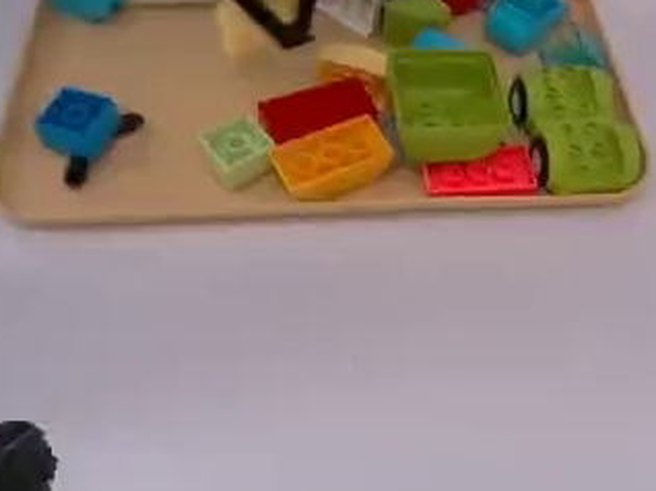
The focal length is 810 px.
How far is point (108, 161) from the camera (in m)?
0.463
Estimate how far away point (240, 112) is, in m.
0.496
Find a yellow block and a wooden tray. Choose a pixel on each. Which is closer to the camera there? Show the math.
Yellow block: pixel (322, 166), depth ≈ 45.0 cm
Wooden tray: pixel (157, 62), depth ≈ 51.7 cm
Compare the depths: 45.0 < 51.7
Closer: yellow block
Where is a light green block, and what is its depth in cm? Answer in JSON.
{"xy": [236, 147], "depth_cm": 44.8}
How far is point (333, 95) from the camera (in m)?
0.478
